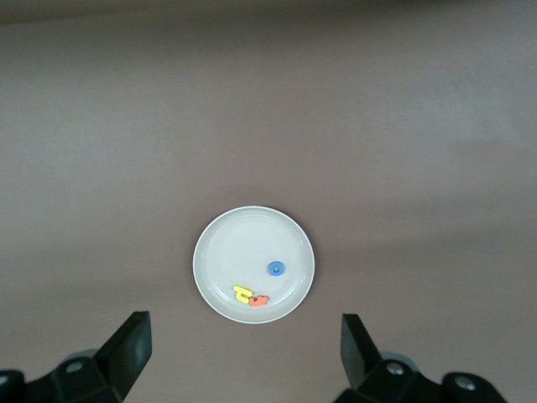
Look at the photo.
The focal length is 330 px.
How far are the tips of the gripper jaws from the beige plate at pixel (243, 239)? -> 379 millimeters
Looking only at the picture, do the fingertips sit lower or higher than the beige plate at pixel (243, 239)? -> lower
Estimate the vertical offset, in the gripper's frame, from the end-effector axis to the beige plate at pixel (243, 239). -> down: 45 millimeters
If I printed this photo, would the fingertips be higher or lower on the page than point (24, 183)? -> lower
